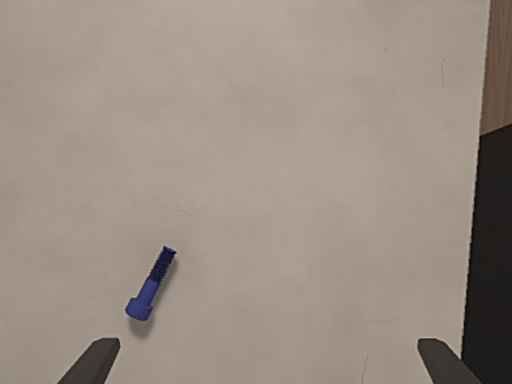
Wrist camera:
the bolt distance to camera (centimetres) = 21.0
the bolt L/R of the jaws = left
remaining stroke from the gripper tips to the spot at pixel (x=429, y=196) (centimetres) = 14.2
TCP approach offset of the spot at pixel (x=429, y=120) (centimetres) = 16.0
